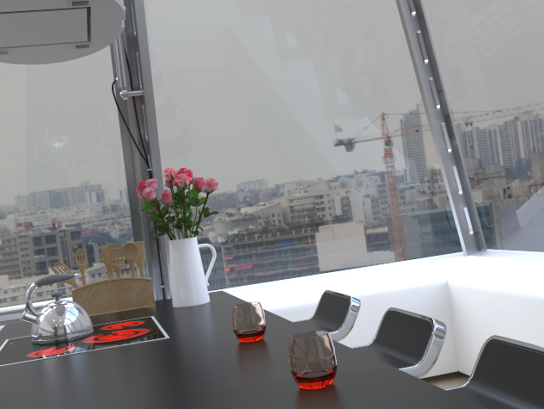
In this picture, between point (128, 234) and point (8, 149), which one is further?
point (128, 234)

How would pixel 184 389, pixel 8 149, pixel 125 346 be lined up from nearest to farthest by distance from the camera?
pixel 184 389, pixel 125 346, pixel 8 149

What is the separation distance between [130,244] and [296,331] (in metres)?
1.40

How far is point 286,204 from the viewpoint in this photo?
4913 millimetres

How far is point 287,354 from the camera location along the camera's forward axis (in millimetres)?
1893

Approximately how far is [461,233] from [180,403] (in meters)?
3.80

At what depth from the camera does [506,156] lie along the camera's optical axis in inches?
179

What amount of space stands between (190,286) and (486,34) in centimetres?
223

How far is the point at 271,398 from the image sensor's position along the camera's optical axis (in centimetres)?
147

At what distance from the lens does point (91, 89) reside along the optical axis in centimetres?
443

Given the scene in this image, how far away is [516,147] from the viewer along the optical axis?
440 cm

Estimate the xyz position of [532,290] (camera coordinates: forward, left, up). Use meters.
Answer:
(3.82, -1.31, -0.43)

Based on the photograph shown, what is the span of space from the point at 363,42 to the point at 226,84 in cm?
90

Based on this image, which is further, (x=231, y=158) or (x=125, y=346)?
(x=231, y=158)

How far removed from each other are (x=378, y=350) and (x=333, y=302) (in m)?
0.66

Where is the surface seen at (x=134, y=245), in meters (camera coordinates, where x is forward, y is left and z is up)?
(3.42, 0.62, -0.19)

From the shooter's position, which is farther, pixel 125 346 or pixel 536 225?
pixel 536 225

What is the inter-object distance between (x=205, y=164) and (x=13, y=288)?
1380 millimetres

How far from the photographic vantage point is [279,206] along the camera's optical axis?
193 inches

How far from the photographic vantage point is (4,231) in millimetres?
4500

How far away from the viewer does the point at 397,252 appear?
17.1ft

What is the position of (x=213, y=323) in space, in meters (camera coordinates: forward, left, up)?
(2.61, 0.20, -0.41)

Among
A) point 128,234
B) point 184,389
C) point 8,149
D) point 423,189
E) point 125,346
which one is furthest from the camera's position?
point 423,189
